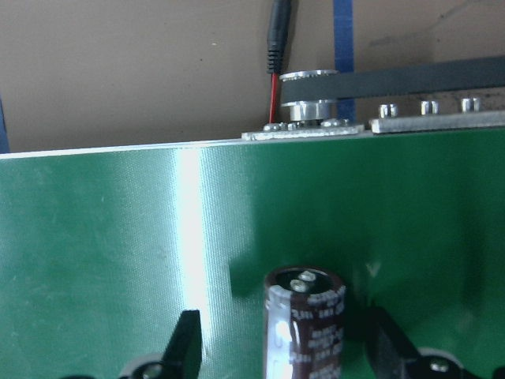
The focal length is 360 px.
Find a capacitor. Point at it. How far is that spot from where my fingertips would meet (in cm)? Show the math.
Where the fingertips would meet: pixel (281, 324), depth ≈ 16.0 cm
Capacitor: pixel (304, 296), depth ≈ 13.3 cm
Ahead = object depth - fingertip depth = 13.3 - 16.0 = -2.7 cm
Right of the fingertips ≈ 0.6 cm
Down from the fingertips ≈ -2.0 cm
Straight-line distance = sqrt(ahead^2 + right^2 + down^2) = sqrt((-2.7)^2 + 0.6^2 + (-2.0)^2) = 3.4 cm
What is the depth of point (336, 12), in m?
0.195
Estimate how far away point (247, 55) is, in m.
0.211
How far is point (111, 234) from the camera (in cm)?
18.0
